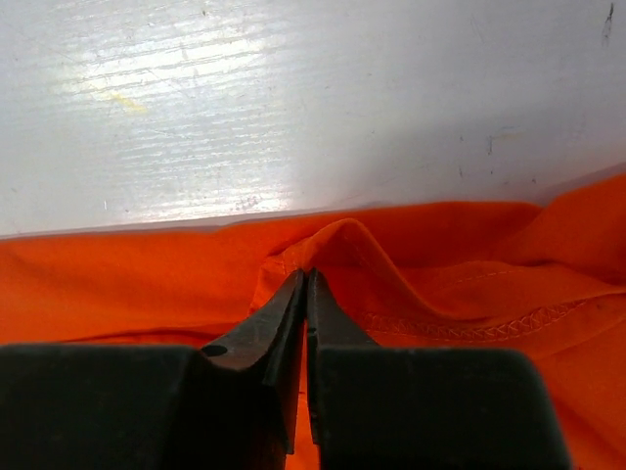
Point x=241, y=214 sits 164 millimeters from the camera.
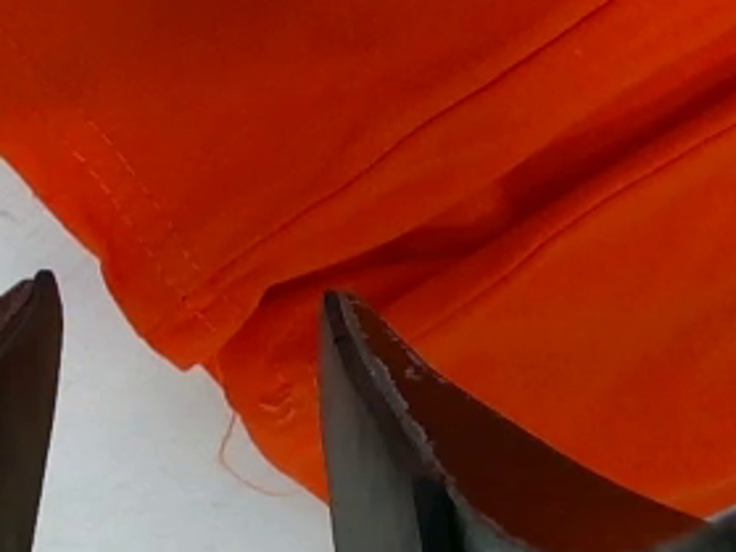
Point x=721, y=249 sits 214 millimeters from the camera.
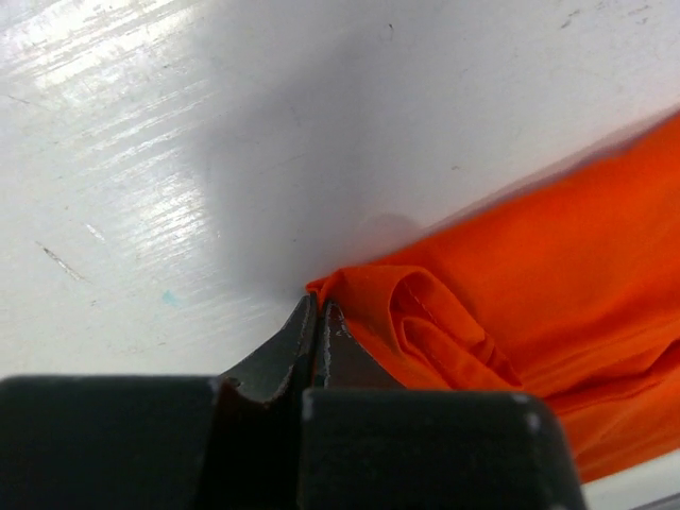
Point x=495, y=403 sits 33 millimeters from the camera.
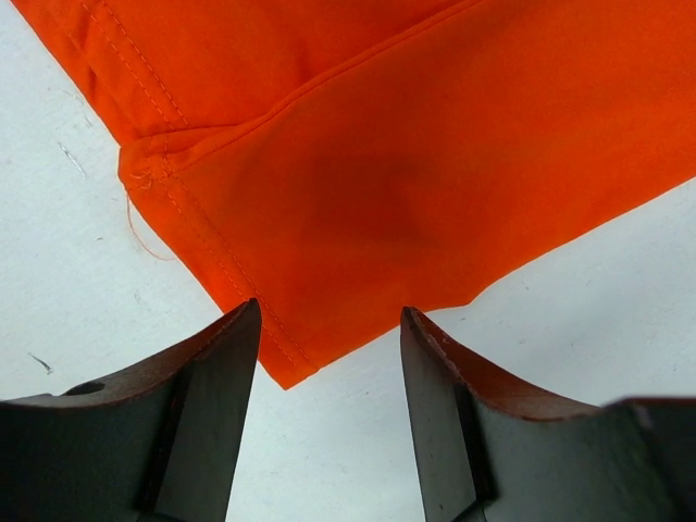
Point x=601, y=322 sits 220 millimeters from the camera.
